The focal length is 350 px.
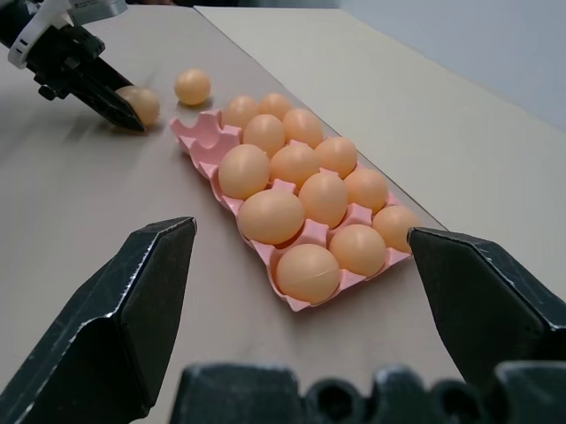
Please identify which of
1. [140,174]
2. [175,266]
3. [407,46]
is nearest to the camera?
[175,266]

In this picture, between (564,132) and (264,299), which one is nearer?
(264,299)

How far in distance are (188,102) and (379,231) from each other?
268mm

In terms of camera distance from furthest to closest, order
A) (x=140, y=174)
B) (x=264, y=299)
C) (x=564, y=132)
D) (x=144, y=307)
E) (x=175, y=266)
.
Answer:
(x=564, y=132), (x=140, y=174), (x=264, y=299), (x=175, y=266), (x=144, y=307)

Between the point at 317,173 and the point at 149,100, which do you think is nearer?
the point at 317,173

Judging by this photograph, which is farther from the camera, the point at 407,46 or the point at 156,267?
the point at 407,46

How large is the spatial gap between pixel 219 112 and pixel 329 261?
21.2 centimetres

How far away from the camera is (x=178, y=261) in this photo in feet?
0.28

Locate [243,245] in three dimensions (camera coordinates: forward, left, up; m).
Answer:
(0.277, 0.027, -0.027)

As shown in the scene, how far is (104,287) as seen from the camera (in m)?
0.06

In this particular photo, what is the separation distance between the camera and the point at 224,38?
0.62 meters

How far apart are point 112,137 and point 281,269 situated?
232mm

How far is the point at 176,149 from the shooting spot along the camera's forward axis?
34.8cm

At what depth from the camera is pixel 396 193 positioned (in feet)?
1.16

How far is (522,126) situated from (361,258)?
1.547 ft

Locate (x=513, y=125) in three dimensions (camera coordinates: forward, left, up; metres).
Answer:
(0.533, -0.363, 0.131)

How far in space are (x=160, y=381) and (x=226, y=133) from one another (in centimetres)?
27.4

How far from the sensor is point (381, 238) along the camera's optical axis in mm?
244

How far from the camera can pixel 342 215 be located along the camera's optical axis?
0.27 metres

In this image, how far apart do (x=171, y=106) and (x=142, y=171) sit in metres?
0.13

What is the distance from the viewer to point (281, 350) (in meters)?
0.21

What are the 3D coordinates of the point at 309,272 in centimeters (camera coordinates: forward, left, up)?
(21.3, -1.9, -3.8)

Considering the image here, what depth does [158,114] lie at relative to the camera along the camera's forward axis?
0.37 meters
